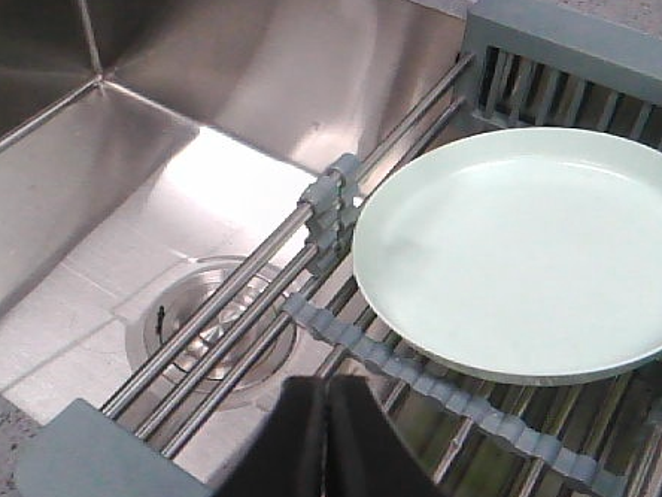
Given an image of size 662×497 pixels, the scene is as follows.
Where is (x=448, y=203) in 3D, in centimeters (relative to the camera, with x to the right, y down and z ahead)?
(6.9, -2.6, 43.1)

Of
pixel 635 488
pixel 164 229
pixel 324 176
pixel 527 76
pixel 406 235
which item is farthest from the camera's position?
pixel 164 229

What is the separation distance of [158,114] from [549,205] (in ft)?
1.40

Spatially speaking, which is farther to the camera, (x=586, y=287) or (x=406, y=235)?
(x=406, y=235)

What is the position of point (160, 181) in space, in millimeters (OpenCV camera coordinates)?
(-152, -59, 652)

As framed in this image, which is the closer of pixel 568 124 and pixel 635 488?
pixel 635 488

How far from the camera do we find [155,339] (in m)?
0.54

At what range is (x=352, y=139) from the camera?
0.60 metres

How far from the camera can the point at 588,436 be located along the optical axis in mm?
350

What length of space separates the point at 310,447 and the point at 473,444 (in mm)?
278

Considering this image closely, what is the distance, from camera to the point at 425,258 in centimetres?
40.4

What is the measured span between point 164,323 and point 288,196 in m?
0.16

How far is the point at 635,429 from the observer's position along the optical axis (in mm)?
342

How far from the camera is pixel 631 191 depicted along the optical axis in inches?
16.13

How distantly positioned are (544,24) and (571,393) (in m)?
0.22

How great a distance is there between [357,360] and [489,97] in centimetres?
20.8

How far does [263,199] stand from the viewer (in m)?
0.64

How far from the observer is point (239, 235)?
2.007ft

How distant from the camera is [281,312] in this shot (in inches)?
15.22

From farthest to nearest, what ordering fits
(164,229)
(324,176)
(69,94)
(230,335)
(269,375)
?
(69,94)
(164,229)
(269,375)
(324,176)
(230,335)

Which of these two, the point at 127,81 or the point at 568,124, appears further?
the point at 127,81

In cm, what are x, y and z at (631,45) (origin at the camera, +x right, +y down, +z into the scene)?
(17.4, -11.8, 42.9)

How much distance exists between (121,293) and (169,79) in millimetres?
224
